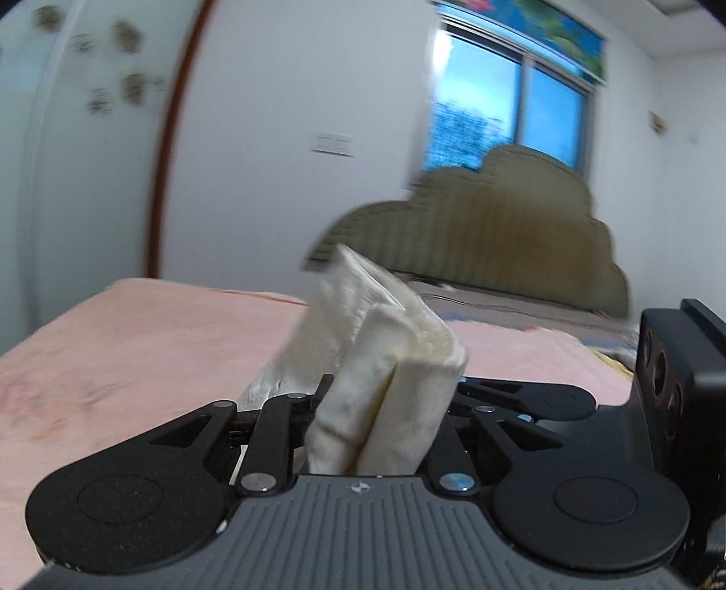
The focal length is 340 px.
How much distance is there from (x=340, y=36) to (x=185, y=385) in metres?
1.602

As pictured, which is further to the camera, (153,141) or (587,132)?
(587,132)

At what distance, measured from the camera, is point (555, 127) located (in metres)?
1.512

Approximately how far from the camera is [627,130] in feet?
4.838

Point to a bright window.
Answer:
[512,105]

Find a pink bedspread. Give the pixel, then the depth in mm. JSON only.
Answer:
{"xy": [135, 344], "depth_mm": 423}

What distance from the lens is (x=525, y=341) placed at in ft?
2.690

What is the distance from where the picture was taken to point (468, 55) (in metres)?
1.356

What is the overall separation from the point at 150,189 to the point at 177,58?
2.110 ft

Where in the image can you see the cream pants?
[376,336]

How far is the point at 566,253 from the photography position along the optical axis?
1.601 meters

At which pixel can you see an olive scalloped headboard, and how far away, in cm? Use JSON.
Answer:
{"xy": [499, 226], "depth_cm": 152.2}

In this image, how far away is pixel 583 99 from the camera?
4.815 feet

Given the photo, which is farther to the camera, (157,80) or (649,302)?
(649,302)

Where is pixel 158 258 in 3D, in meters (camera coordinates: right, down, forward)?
(-0.968, -0.215, 1.399)

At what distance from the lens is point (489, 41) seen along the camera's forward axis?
52.43 inches

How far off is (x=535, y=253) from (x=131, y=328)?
5.676ft

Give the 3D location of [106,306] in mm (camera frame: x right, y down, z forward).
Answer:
(-476, 4, 501)

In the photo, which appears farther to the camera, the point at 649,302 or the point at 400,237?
the point at 649,302

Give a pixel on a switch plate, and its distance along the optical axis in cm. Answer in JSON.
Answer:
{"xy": [333, 145], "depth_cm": 138.7}

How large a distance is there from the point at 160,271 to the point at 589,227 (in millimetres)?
2302

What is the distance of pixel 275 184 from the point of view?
4.612 ft
